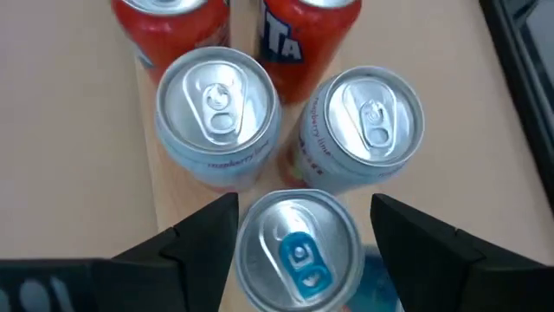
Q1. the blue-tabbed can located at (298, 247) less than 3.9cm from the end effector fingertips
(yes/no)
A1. Yes

